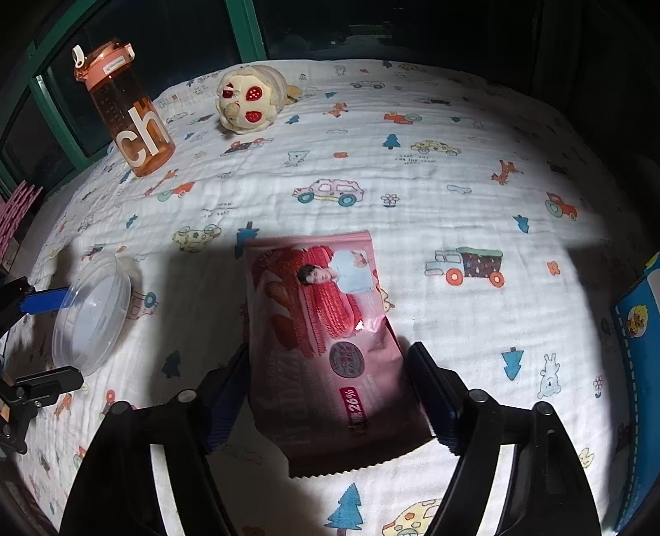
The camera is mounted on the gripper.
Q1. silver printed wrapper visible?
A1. No

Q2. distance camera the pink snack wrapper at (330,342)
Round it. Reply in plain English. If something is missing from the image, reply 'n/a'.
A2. It's roughly 11 centimetres from the lens.

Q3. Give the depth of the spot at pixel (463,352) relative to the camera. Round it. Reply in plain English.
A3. Its depth is about 12 centimetres.

